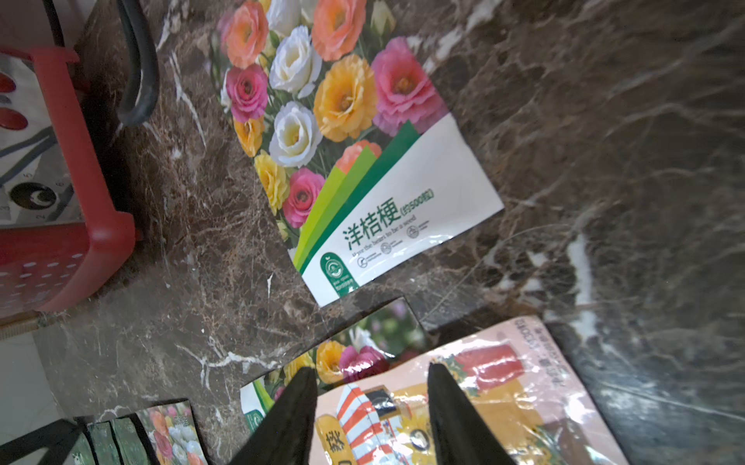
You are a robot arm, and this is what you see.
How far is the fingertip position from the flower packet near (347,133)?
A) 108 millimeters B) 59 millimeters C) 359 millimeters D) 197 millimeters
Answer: A)
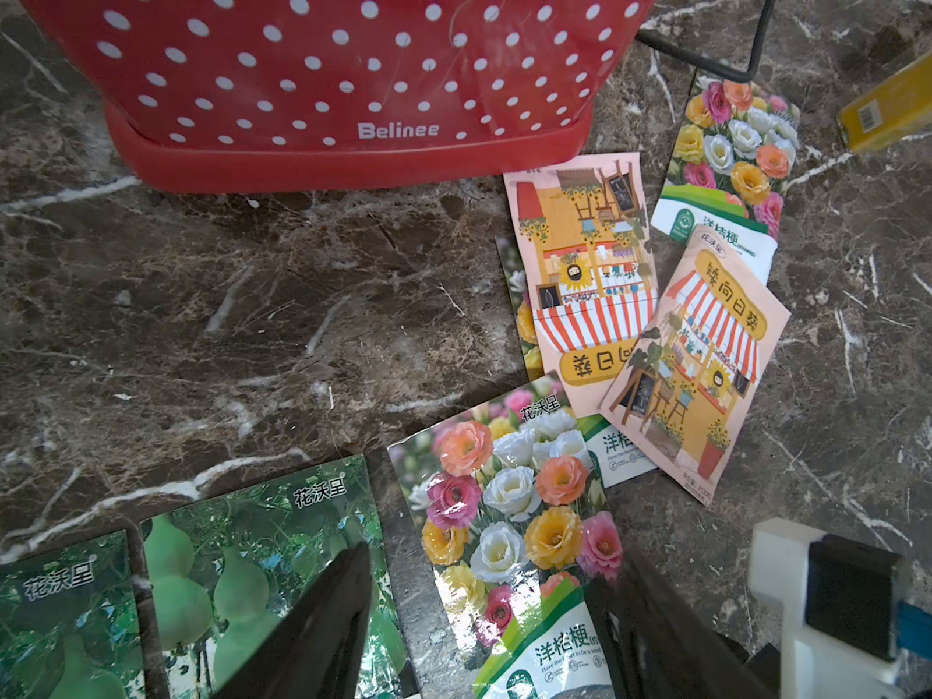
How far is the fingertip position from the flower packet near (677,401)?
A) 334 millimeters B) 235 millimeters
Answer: B)
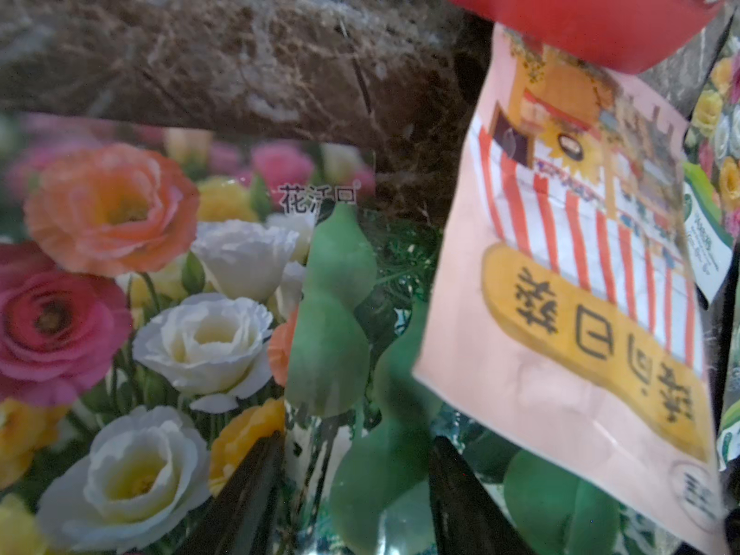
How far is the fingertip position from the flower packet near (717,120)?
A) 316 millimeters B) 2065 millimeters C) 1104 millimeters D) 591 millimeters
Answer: A)
